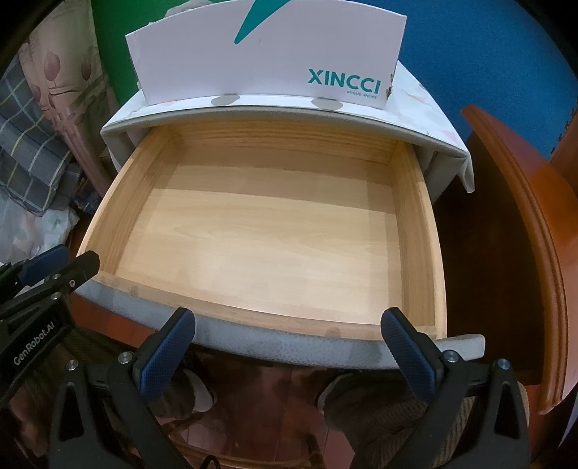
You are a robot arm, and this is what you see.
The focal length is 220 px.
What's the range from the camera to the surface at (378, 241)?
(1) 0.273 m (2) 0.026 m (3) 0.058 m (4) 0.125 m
(1) 0.273 m
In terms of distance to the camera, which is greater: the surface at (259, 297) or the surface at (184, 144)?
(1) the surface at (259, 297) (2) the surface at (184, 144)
(2) the surface at (184, 144)
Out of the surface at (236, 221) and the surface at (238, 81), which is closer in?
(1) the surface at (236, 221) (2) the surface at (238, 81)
(2) the surface at (238, 81)
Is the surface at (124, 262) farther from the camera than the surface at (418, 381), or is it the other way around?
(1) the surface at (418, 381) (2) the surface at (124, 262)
(2) the surface at (124, 262)
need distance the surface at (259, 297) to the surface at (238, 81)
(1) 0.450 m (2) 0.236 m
(2) 0.236 m
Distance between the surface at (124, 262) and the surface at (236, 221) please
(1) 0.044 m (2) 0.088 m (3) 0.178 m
(3) 0.178 m
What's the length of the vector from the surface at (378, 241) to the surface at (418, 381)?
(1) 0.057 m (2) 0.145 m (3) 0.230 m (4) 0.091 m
(3) 0.230 m
